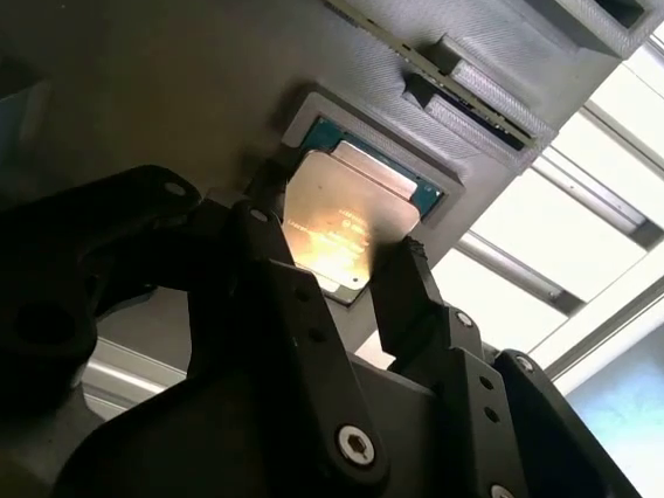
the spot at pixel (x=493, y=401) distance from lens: 0.089 m
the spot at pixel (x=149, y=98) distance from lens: 0.137 m
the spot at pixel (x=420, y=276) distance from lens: 0.137 m
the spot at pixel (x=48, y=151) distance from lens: 0.144 m
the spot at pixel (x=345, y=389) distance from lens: 0.071 m
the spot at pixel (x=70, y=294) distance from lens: 0.067 m
